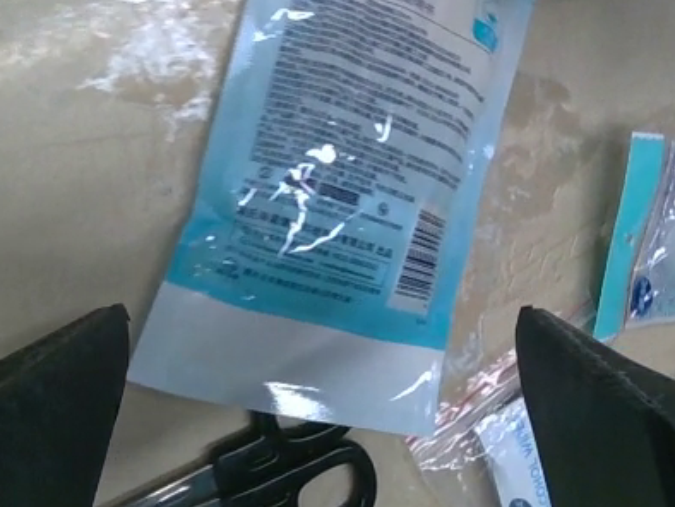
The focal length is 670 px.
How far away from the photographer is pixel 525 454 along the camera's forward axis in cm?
23.4

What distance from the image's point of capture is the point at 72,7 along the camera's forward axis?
163 millimetres

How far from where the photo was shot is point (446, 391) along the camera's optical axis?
22.7cm

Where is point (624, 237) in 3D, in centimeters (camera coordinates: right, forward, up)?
(10.6, 24.2, 0.6)

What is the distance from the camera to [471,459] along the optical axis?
23.3cm

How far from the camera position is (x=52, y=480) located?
0.113 m

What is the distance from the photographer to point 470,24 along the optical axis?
20.5cm

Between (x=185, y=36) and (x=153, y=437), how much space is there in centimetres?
10.9

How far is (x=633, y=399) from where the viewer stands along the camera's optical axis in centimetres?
9.2

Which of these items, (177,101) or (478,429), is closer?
(177,101)

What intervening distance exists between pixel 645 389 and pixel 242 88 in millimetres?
126

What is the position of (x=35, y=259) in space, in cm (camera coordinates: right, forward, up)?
(-7.5, 16.7, -0.1)

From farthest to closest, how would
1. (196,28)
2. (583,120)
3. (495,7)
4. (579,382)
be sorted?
1. (583,120)
2. (495,7)
3. (196,28)
4. (579,382)

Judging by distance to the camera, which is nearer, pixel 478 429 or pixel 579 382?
pixel 579 382

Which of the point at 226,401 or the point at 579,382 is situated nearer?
the point at 579,382

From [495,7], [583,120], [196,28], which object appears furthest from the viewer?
[583,120]

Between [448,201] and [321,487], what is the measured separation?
9.6cm

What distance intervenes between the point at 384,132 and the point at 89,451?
0.366 feet

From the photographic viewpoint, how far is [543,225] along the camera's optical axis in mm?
237

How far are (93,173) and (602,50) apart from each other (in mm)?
182

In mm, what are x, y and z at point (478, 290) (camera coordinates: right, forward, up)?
(48, 228, -12)

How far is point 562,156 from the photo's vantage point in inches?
9.32

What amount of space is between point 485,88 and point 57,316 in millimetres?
142
